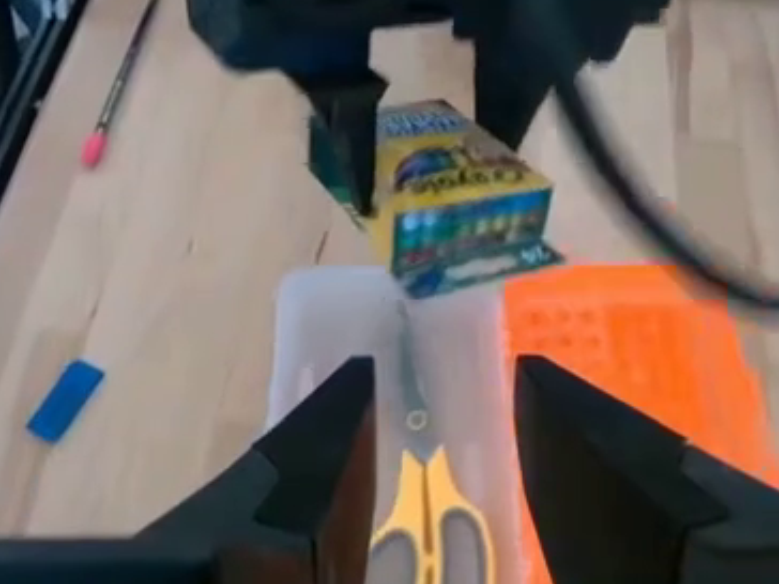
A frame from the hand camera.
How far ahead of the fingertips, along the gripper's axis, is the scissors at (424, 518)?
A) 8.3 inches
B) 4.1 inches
A
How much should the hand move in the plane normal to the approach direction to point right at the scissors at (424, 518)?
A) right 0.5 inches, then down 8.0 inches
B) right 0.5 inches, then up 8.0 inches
A
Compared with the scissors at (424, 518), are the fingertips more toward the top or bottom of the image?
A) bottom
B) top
B
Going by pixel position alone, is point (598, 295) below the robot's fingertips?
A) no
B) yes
A
